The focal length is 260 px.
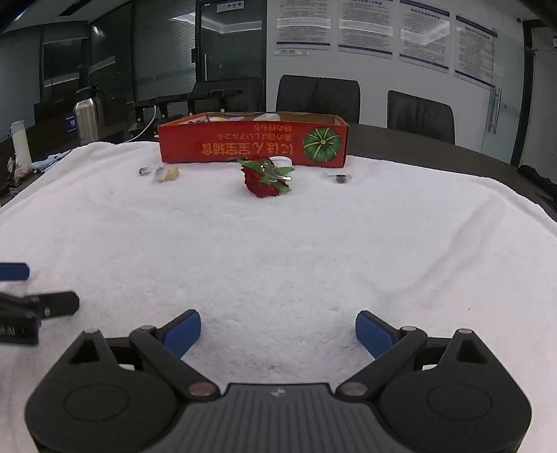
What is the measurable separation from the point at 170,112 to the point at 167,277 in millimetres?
3660

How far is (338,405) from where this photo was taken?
1.97 inches

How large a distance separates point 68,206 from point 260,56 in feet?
9.864

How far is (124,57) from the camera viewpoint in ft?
8.047

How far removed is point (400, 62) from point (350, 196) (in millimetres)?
2872

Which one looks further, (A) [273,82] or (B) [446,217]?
(A) [273,82]

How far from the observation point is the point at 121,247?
0.221 meters

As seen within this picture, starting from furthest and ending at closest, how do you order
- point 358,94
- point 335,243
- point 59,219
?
1. point 358,94
2. point 59,219
3. point 335,243

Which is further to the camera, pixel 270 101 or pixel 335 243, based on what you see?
pixel 270 101

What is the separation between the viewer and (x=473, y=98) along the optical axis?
6.300ft

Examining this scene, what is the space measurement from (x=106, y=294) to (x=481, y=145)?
3.507m

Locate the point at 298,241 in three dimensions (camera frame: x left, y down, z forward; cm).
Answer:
(-1.7, -0.9, 23.2)

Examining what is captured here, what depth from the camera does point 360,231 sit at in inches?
9.68

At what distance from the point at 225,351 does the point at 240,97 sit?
63.82 inches

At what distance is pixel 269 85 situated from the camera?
2.550 metres

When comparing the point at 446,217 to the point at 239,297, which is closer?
the point at 239,297

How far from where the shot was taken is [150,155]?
481 mm

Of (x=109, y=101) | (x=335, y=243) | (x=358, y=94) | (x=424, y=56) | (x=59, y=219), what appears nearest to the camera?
(x=335, y=243)

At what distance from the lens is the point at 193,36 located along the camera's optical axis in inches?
89.32

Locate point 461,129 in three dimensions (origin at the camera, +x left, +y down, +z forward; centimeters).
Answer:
(-210.5, -140.9, 219.1)

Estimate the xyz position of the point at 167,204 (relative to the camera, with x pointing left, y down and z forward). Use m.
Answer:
(0.137, -0.058, 0.291)

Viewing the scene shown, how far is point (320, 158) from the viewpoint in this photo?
388mm

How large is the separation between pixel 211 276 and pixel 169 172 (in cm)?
24.1
